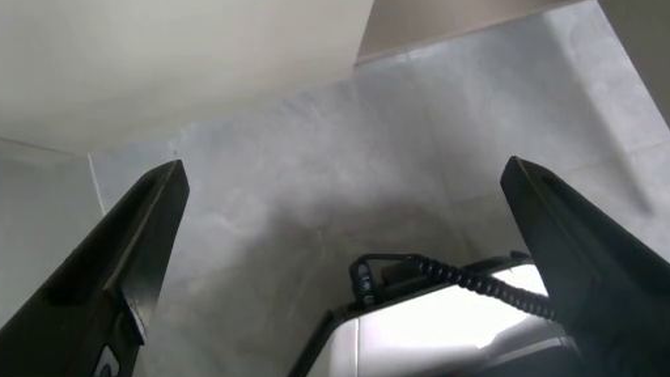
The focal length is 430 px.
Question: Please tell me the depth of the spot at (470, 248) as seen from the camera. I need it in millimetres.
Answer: 725

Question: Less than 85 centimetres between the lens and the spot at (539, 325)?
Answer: Yes

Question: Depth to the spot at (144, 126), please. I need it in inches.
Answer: 21.8

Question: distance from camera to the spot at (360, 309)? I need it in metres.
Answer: 0.472

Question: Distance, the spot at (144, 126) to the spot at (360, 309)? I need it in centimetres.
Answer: 36.2

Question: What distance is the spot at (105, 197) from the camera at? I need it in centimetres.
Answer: 67.0

